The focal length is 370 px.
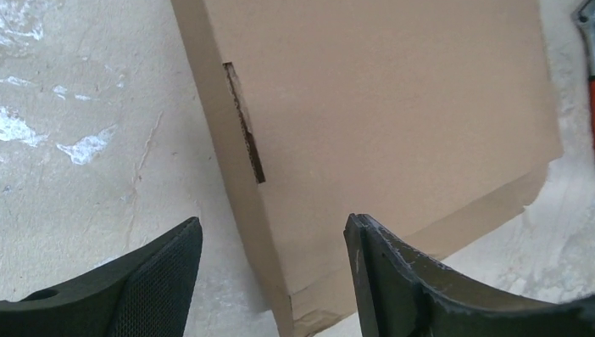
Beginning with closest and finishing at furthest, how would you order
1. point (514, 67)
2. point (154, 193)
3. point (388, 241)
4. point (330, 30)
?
point (388, 241) → point (330, 30) → point (154, 193) → point (514, 67)

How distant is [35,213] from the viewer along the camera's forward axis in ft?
0.625

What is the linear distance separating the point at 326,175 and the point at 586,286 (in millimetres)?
430

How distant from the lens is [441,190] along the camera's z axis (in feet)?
0.762

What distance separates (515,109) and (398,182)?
0.406ft

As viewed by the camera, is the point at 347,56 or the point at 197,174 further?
the point at 197,174

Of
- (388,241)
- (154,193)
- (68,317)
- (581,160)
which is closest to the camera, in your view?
(68,317)

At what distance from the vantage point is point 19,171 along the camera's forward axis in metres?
0.187

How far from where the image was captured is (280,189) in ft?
0.598

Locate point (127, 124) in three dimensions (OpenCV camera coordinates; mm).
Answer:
(-98, -25, 208)

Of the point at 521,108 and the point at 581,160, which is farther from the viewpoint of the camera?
the point at 581,160

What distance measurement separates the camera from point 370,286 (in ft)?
0.369

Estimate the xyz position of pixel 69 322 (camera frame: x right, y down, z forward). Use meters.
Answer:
(-0.037, 0.025, 0.059)

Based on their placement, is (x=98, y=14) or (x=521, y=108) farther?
(x=521, y=108)

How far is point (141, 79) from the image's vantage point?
21.0cm

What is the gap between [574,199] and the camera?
415 mm

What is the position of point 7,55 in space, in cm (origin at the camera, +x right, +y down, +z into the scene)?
(-14.8, -5.7, 18.3)

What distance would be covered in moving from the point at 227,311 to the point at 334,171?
11.9cm

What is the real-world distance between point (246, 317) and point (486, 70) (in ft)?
0.771

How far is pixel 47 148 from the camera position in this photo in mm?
192

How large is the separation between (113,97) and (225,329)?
0.523 feet

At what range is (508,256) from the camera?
365 millimetres

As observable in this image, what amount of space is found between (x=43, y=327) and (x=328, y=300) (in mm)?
214
